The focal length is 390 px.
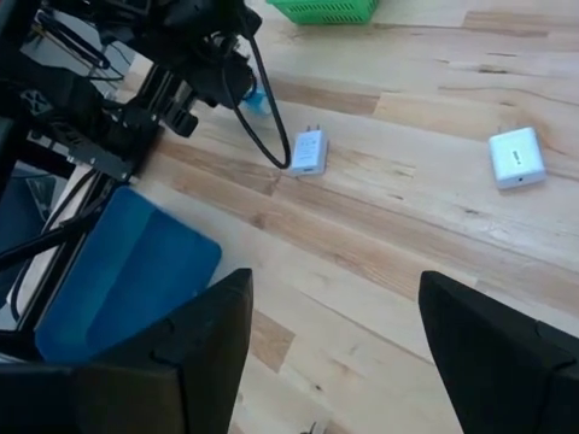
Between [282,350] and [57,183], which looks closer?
[282,350]

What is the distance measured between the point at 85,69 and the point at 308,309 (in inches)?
55.74

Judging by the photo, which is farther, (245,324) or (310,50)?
(310,50)

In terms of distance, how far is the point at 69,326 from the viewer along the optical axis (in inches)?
22.86

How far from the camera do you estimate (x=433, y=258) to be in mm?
381

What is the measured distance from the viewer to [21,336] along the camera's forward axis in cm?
60.9

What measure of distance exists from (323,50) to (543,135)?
30.5cm

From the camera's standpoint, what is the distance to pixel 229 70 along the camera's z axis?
0.449 metres

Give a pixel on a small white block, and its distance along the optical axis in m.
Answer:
(310, 150), 0.469 m

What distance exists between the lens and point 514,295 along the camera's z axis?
1.104ft

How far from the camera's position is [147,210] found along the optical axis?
1.960 ft

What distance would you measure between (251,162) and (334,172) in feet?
0.433

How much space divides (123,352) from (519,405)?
0.065m

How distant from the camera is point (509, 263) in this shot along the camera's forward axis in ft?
1.136

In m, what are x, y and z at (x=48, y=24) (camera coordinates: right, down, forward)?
(-0.793, -0.634, 1.305)

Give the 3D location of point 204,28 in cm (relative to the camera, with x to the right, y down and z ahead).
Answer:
(-8.3, -18.5, 38.5)

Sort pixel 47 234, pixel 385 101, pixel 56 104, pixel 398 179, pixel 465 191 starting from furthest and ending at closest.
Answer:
1. pixel 47 234
2. pixel 56 104
3. pixel 385 101
4. pixel 398 179
5. pixel 465 191

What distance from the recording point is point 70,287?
56.5 cm
